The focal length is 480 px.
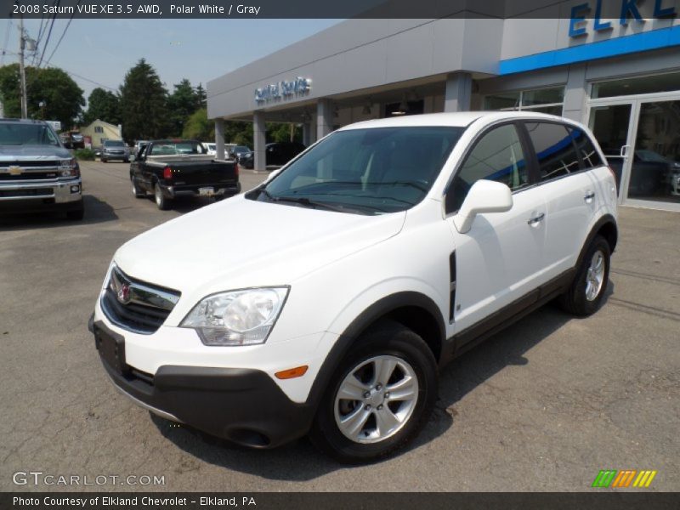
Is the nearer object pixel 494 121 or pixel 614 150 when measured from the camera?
pixel 494 121

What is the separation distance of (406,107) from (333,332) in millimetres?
20013

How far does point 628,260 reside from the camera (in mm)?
6590

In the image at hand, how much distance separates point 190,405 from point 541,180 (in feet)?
9.47

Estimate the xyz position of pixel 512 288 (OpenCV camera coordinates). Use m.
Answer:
(1.17, 0.23, 3.30)

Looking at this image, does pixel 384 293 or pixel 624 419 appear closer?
pixel 384 293

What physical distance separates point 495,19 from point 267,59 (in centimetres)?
1373

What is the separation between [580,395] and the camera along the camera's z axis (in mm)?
3164

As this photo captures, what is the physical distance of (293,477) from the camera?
95.8 inches

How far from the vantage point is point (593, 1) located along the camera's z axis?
1127cm

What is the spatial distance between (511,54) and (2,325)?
13425mm

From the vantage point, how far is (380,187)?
3102mm

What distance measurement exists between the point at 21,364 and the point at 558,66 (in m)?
13.2

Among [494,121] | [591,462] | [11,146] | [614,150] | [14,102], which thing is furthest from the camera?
[14,102]

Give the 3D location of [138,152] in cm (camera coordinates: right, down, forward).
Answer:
(-578, -295, 1395)

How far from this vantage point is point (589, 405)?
3049mm

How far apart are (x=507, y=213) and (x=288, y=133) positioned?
49121mm

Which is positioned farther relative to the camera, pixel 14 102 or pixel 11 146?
pixel 14 102

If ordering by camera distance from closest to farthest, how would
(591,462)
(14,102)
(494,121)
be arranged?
1. (591,462)
2. (494,121)
3. (14,102)

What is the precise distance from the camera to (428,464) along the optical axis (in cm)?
251

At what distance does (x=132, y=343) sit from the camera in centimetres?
230

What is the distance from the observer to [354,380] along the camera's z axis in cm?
237

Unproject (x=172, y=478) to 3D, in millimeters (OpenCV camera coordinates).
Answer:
(-842, 1129, 2443)
